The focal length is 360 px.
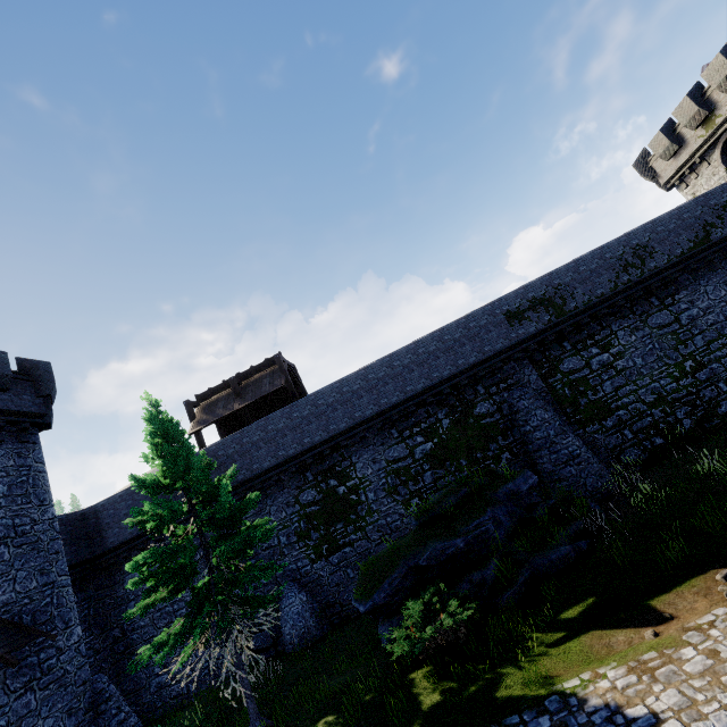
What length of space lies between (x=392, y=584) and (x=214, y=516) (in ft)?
20.7

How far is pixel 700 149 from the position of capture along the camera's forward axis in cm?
2367

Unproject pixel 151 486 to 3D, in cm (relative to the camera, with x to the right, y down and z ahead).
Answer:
(-665, 387, 1141)

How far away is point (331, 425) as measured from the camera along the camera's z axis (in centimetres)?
1902

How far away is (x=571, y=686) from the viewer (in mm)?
6789

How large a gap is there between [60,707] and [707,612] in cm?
1965

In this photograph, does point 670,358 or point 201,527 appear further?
point 670,358

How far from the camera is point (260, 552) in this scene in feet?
60.7

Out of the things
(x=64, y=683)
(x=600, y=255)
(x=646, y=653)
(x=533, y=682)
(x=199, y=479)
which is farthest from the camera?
(x=600, y=255)

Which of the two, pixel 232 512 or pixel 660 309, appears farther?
pixel 660 309

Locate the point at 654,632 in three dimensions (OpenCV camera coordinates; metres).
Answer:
(5.77, 5.32, 7.20)

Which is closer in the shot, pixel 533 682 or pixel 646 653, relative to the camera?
pixel 646 653

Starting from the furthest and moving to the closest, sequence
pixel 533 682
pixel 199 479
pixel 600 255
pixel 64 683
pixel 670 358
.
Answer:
pixel 600 255 > pixel 670 358 > pixel 64 683 > pixel 199 479 > pixel 533 682

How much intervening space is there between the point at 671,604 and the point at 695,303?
16.8 m

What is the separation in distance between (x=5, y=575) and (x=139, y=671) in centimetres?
923

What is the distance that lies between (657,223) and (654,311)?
15.7ft

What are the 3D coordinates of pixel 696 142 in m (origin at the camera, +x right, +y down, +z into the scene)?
(21.64, -14.34, 23.59)

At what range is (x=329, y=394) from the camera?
19.4 m

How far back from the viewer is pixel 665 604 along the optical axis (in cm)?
790

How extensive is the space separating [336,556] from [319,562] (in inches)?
36.2

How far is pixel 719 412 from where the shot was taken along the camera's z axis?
17.1m

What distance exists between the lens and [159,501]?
35.1 feet

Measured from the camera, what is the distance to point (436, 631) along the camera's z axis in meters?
9.52
